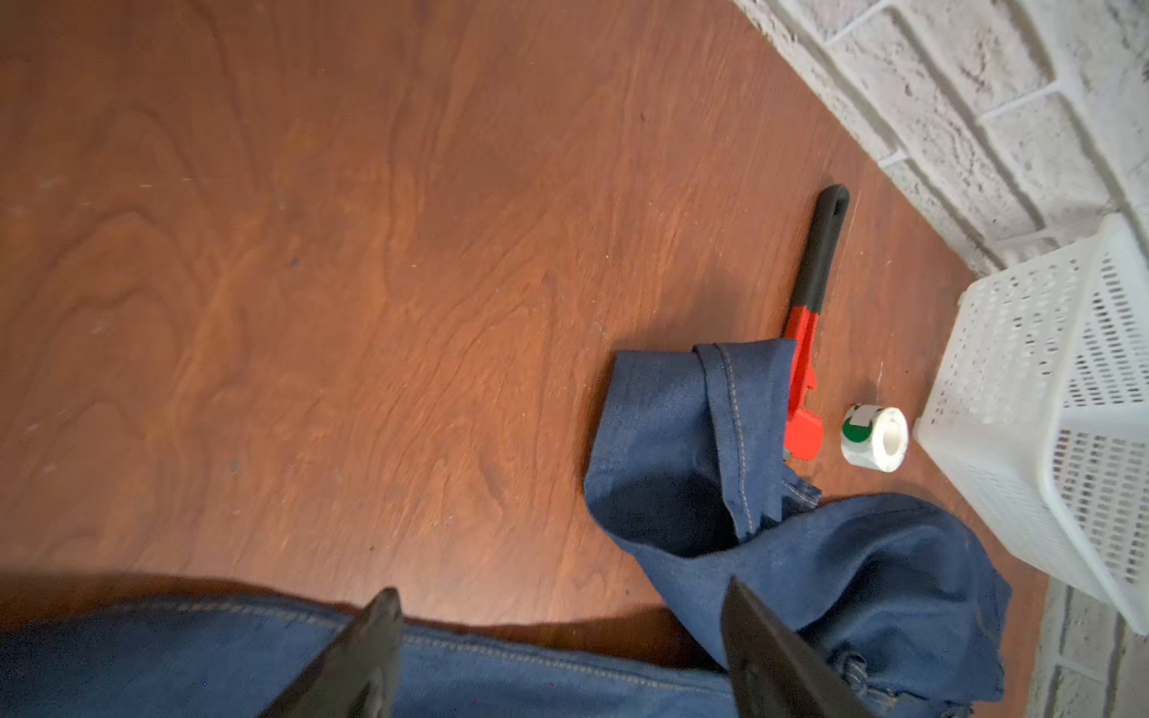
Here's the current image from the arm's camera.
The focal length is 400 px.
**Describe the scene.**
Blue denim fabric lies along the bottom and right of a reddish-brown wood-grain surface, partly covering a red wrench with a black handle. A small white roll with a green mark sits between the wrench and a white perforated plastic basket. A white brick-patterned surface is visible along the right side.

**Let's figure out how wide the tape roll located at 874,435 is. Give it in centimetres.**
6.2 centimeters

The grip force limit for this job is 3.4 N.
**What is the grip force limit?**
The grip force limit is 3.4 N.

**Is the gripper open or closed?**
The gripper is open.

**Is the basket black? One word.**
No

